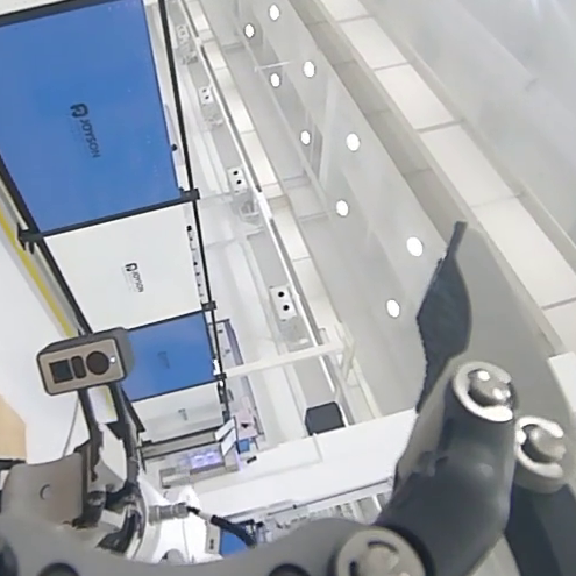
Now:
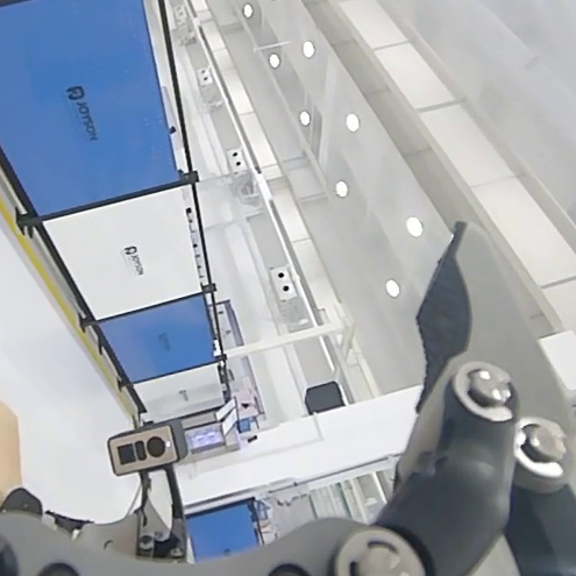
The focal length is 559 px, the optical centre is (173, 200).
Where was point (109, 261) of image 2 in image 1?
[110, 277]
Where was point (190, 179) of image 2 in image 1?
[191, 197]
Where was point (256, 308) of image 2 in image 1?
[256, 328]
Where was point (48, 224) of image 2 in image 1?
[49, 239]
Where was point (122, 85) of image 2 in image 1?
[125, 103]
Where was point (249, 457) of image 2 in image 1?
[248, 479]
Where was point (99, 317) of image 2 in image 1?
[99, 333]
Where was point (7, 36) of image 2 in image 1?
[13, 54]
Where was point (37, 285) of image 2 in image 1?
[38, 301]
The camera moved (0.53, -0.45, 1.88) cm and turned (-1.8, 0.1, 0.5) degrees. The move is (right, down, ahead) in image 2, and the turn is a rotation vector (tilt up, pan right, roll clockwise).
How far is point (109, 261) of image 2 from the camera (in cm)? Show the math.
In image 1: (110, 277)
Lens distortion: small
Without the rotation = (110, 277) rotated by (1.8, -0.1, -0.5) degrees = (110, 260)
Disparity in x = 110 − 109 = 1 px, too small to triangulate
Estimated depth ≈ 396.1 cm
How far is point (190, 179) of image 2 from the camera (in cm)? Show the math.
In image 1: (191, 197)
Lens distortion: small
Without the rotation = (191, 197) rotated by (1.8, -0.1, -0.5) degrees = (190, 179)
Disparity in x = 190 − 190 = 0 px, too small to triangulate
Estimated depth ≈ 354.9 cm
